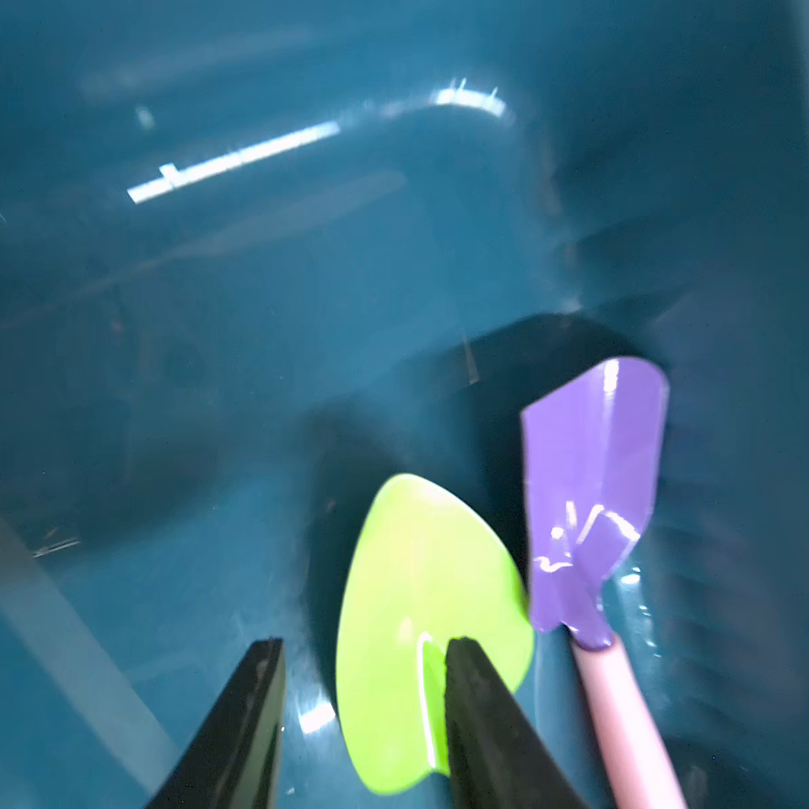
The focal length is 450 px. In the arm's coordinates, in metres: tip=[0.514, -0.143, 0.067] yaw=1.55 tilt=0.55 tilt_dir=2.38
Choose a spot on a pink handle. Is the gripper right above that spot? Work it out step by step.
Pink handle: at (640, 773)
Spot straight below the gripper: (309, 575)
Gap right in the picture ≈ 0.124 m
Gap up in the picture ≈ -0.086 m
Picture right, in the arm's axes = (cos(yaw), sin(yaw)) = (cos(1.55), sin(1.55)) = (0.021, 1.000)
Picture up, in the arm's axes = (-sin(yaw), cos(yaw)) = (-1.000, 0.021)
Move = gap right · picture right + gap up · picture up = 0.124 · (0.021, 1.000) + (-0.086) · (-1.000, 0.021) = (0.089, 0.122) m
Goal = tip + move = (0.514, -0.143) + (0.089, 0.122) = (0.603, -0.021) m
Length of the move = √(0.089² + 0.122²) = 0.151 m
Lined up (within 0.02 m)? 0.151 ≥ 0.02, so no
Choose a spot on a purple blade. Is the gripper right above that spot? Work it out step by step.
Purple blade: at (591, 431)
Spot straight below the gripper: (309, 575)
Gap right in the picture ≈ 0.091 m
Gap up in the picture ≈ 0.038 m
Picture right, in the arm's axes = (cos(yaw), sin(yaw)) = (cos(1.55), sin(1.55)) = (0.021, 1.000)
Picture up, in the arm's axes = (-sin(yaw), cos(yaw)) = (-1.000, 0.021)
Move = gap right · picture right + gap up · picture up = 0.091 · (0.021, 1.000) + 0.038 · (-1.000, 0.021) = (-0.036, 0.092) m
Goal = tip + move = (0.514, -0.143) + (-0.036, 0.092) = (0.478, -0.051) m
Length of the move = √((-0.036)² + 0.092²) = 0.099 m
Lined up (within 0.02 m)? 0.099 ≥ 0.02, so no
